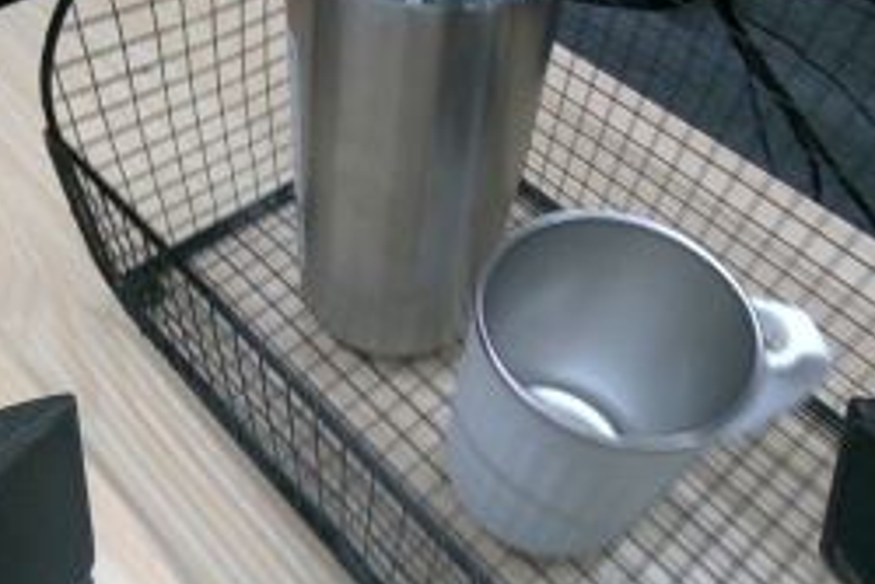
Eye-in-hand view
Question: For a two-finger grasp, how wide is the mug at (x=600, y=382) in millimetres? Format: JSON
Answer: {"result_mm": 115}

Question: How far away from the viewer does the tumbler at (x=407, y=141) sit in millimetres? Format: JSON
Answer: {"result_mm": 236}

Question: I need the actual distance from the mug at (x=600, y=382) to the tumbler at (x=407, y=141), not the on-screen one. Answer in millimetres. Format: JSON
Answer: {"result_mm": 139}

